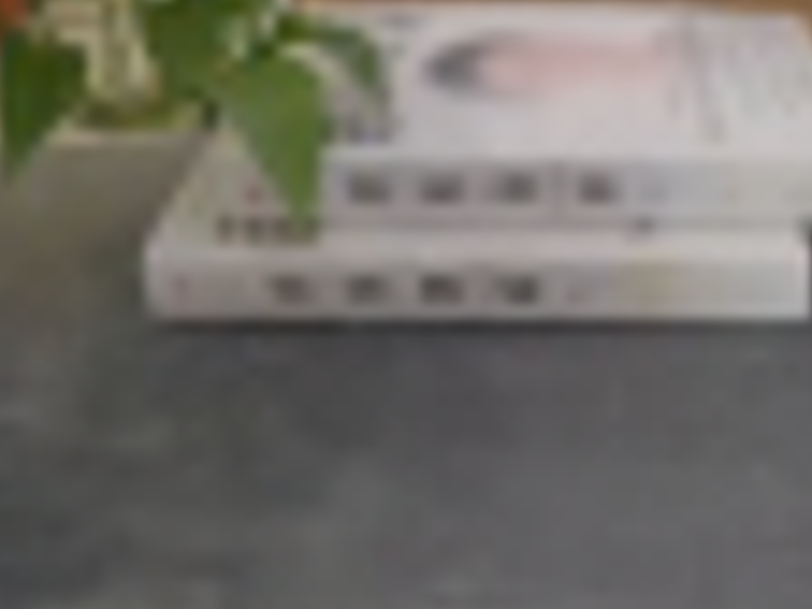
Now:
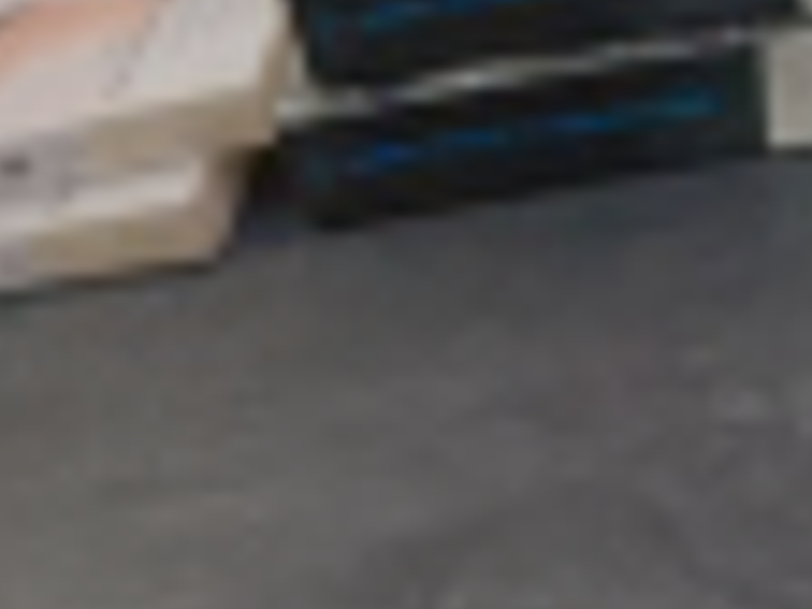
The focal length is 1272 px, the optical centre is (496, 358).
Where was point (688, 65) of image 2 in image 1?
out of view
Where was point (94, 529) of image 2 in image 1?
[807, 560]
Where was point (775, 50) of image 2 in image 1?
out of view
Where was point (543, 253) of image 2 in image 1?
out of view
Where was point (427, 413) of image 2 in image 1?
out of view
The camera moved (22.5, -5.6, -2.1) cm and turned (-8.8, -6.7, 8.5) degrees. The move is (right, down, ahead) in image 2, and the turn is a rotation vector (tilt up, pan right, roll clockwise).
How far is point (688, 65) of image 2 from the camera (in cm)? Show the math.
In image 1: out of view, so can't triangulate
Depth ≈ 35.8 cm
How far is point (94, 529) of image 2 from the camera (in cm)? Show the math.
In image 1: (807, 560)
Lens distortion: too large to triangulate
Depth ≈ 32.4 cm
